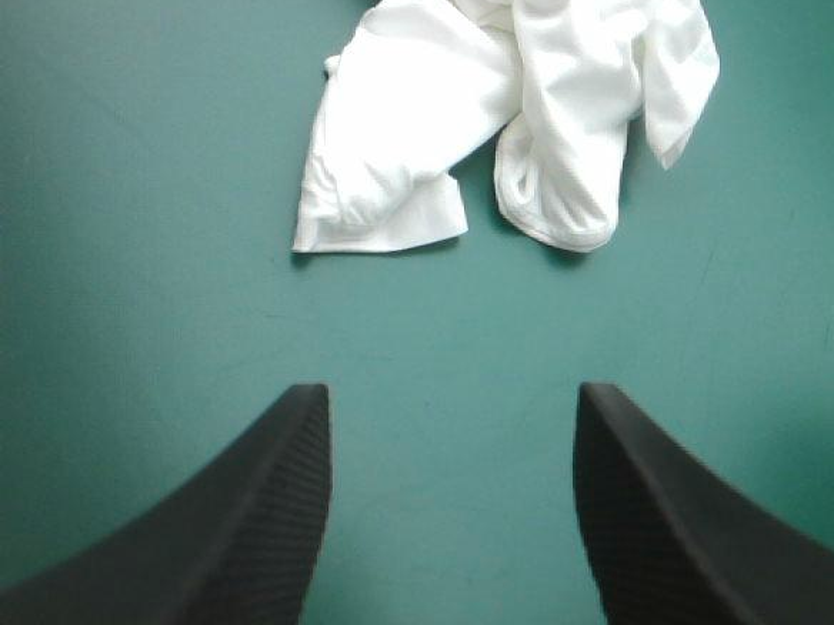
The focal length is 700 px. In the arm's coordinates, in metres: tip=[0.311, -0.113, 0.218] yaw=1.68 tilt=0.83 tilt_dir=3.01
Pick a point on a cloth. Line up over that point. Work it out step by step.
Cloth: at (553, 39)
Spot straight below the gripper: (353, 512)
Error right in the picture ≈ 0.074 m
Error up in the picture ≈ 0.186 m
Picture right, in the arm's axes = (cos(yaw), sin(yaw)) = (cos(1.68), sin(1.68)) = (-0.109, 0.994)
Picture up, in the arm's axes = (-sin(yaw), cos(yaw)) = (-0.994, -0.109)
Move = error right × picture right + error up × picture up = 0.074 × (-0.109, 0.994) + 0.186 × (-0.994, -0.109) = (-0.193, 0.053) m
Target = tip + move = (0.311, -0.113) + (-0.193, 0.053) = (0.118, -0.060) m
Distance to move = √((-0.193)² + 0.053²) = 0.200 m
Already lined up (within 0.02 m)? 0.200 ≥ 0.02, so no
